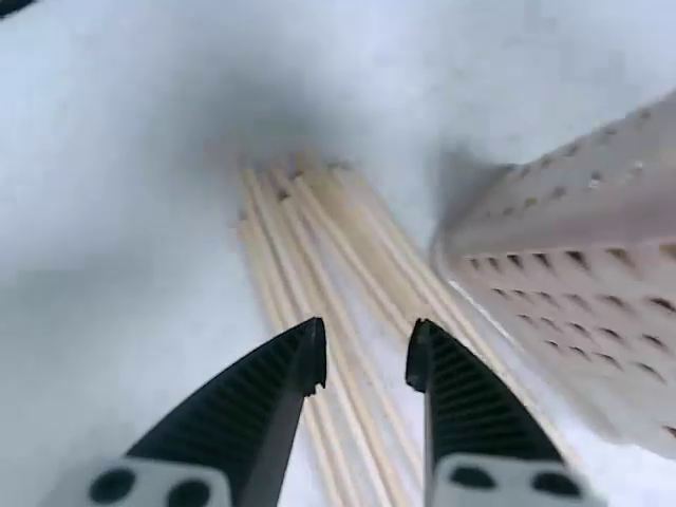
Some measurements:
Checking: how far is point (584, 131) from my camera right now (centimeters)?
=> 24.6 centimeters, roughly.
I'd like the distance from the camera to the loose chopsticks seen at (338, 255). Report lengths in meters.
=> 0.217 meters.
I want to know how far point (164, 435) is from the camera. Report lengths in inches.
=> Around 3.4 inches.
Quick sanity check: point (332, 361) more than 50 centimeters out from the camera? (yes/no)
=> no
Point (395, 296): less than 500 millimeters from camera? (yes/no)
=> yes
